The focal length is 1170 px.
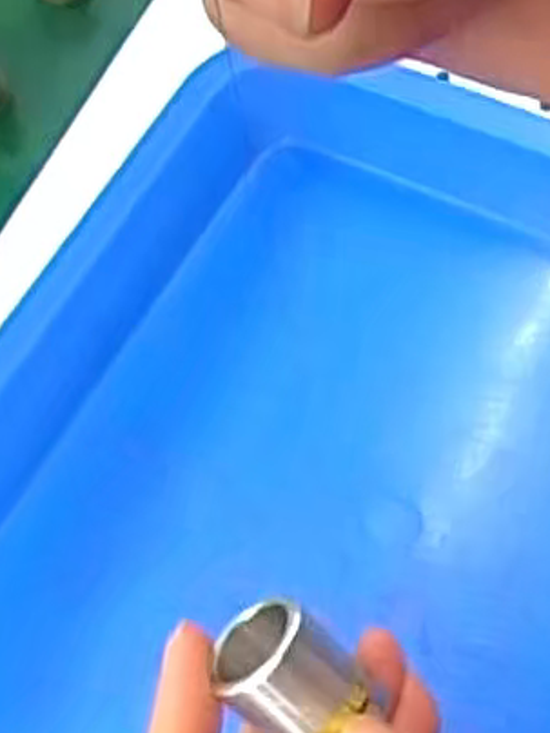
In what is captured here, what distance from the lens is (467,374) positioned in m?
0.357

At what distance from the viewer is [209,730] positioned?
215 mm

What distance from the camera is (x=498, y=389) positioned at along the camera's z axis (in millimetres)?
356

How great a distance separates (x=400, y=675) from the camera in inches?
9.23

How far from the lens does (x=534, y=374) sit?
356 mm

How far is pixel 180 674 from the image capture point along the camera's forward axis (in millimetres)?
218

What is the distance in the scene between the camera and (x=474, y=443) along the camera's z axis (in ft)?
1.158
